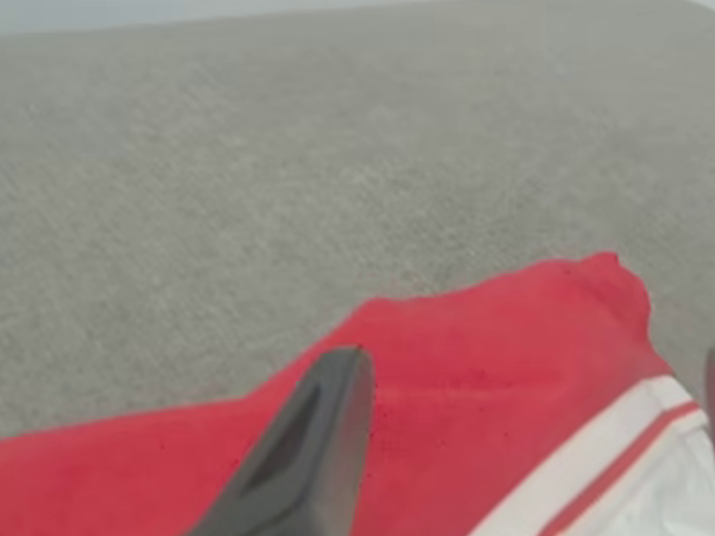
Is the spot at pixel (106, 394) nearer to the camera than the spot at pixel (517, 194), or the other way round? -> The spot at pixel (106, 394)
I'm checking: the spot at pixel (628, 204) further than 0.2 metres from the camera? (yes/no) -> Yes
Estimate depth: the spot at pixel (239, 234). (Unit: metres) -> About 0.27 metres
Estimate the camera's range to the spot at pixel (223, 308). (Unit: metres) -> About 0.24 metres
